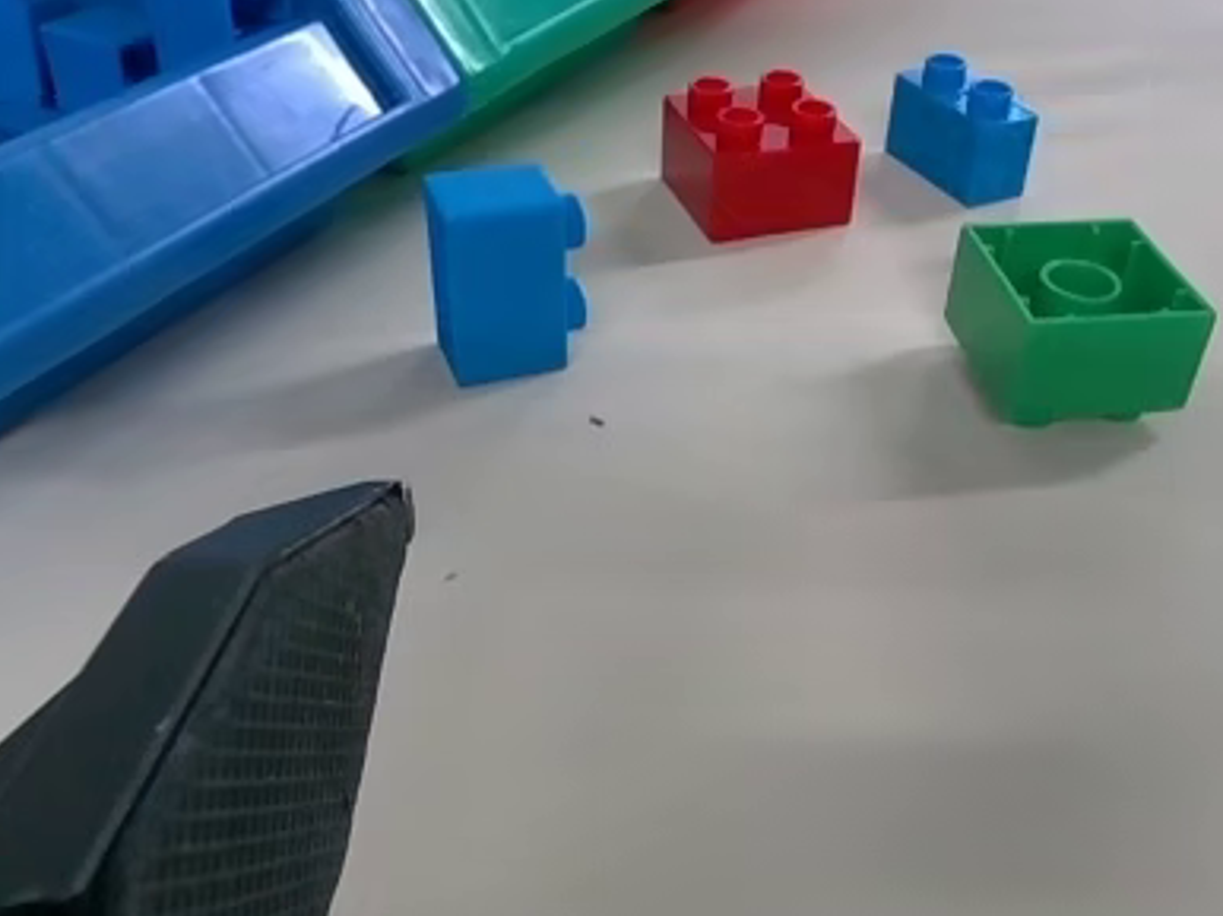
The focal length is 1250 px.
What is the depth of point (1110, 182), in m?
0.286
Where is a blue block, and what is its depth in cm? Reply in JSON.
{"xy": [502, 226], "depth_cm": 19.7}
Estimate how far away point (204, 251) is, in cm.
18.6
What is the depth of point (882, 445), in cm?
20.4
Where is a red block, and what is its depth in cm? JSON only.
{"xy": [755, 166], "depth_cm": 24.8}
